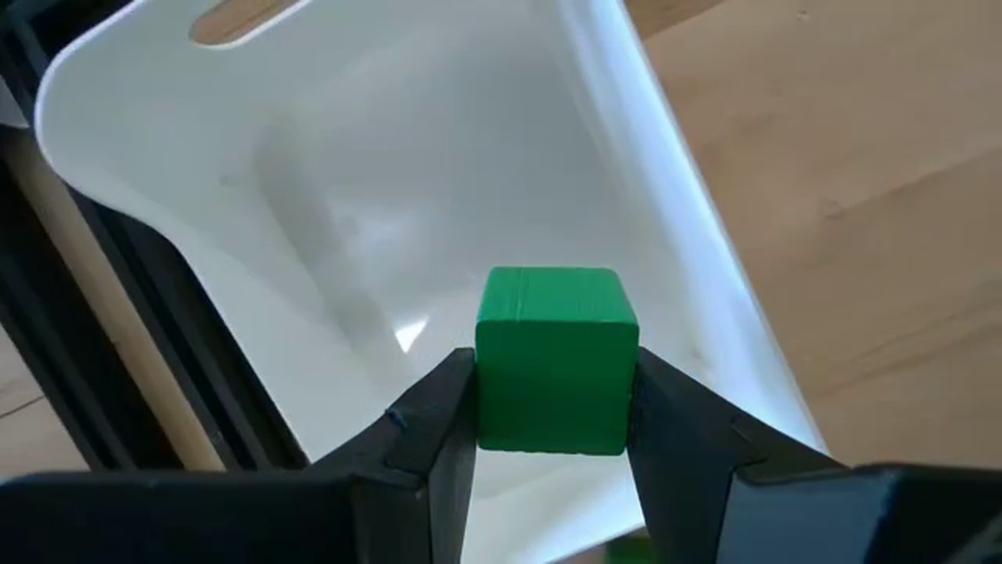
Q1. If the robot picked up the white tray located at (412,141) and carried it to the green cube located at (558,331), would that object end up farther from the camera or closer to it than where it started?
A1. closer

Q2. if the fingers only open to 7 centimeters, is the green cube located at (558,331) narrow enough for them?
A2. yes

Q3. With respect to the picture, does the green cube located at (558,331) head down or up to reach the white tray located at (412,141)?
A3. up

